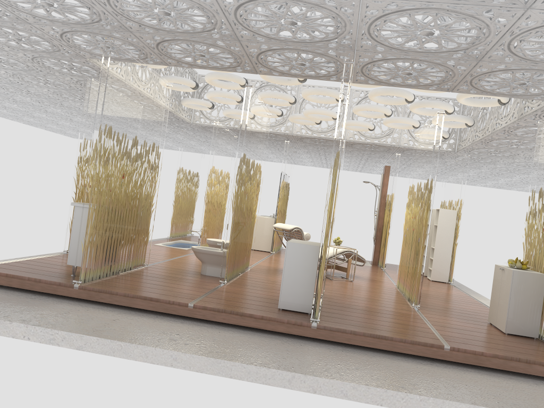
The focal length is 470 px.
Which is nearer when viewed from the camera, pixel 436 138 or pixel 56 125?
pixel 436 138

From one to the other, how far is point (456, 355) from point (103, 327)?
3197 mm

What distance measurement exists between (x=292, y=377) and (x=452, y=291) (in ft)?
18.3

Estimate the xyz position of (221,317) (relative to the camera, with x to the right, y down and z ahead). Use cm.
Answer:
(-50, 112, 465)

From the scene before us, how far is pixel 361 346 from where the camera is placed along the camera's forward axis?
181 inches

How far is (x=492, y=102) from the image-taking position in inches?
277

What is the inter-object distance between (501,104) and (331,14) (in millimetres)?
3981

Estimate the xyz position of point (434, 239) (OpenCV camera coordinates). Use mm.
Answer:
(3391, 749, 9843)

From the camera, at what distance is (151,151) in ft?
20.6

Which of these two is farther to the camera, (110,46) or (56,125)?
(56,125)

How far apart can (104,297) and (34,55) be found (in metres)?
4.10

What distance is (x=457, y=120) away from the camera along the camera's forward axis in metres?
8.33

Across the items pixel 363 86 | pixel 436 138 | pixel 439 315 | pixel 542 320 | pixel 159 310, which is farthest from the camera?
pixel 363 86

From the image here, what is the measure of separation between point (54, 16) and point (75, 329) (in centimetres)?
335

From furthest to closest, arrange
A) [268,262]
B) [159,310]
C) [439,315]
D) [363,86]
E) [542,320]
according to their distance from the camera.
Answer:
[268,262], [363,86], [439,315], [542,320], [159,310]

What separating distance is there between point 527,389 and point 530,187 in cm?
291

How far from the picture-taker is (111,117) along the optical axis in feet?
16.8

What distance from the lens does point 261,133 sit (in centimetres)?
713

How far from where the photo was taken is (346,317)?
199 inches

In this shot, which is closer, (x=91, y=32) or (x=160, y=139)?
(x=91, y=32)

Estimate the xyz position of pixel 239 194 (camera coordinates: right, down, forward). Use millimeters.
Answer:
(-427, -121, 6152)

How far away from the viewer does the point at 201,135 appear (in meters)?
13.4

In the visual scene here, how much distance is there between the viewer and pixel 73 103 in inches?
421
